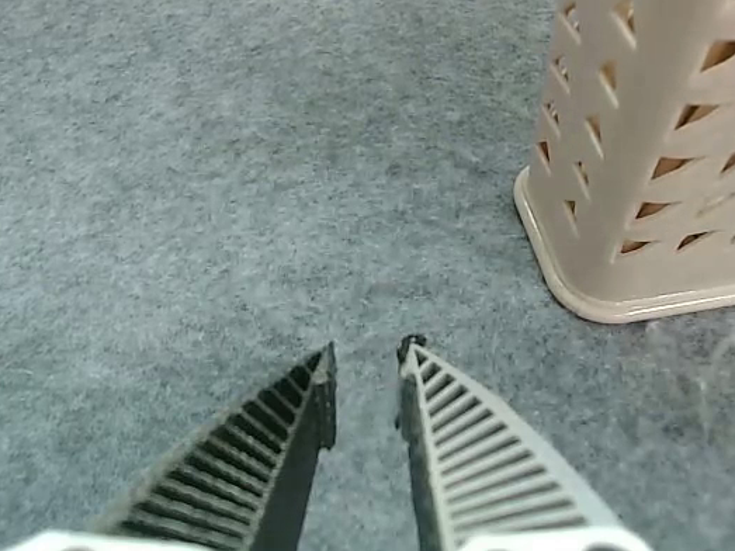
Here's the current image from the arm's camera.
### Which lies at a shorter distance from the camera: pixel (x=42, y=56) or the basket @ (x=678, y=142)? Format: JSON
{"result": "basket @ (x=678, y=142)"}

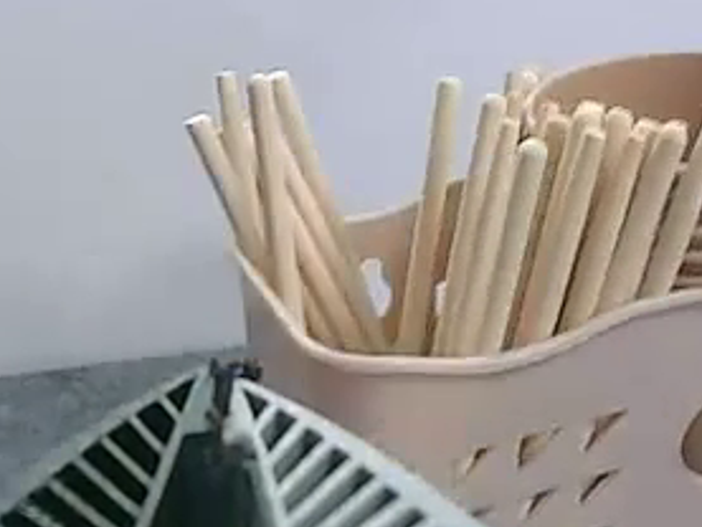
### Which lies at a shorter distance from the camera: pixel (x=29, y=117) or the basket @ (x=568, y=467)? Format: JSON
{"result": "basket @ (x=568, y=467)"}

